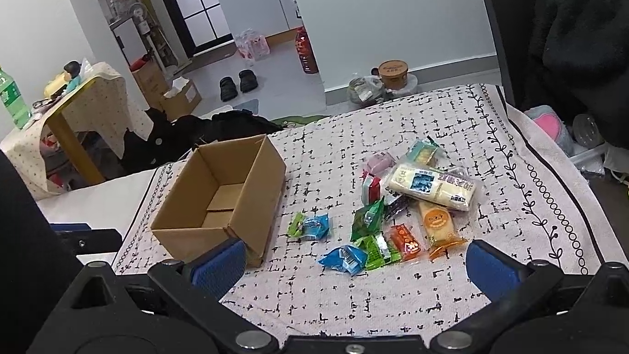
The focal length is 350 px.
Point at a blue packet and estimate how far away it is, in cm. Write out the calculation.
Location: (343, 259)
Opposite edges: (326, 253), (365, 263)
Size in pixels = sqrt((365 - 326)**2 + (263 - 253)**2) = 40 px
True size ~ 5.1 cm
Depth = focal length * true size / size in pixels = 350 * 5.1 / 40 = 44.6 cm
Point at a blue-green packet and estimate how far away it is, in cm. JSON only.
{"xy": [310, 226], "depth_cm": 48.2}
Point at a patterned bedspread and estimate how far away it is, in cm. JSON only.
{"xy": [345, 306], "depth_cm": 38.5}
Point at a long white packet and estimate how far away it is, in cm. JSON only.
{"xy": [430, 188], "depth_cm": 44.1}
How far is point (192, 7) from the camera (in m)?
2.859
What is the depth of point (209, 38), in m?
3.077
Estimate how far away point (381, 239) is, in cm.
42.0
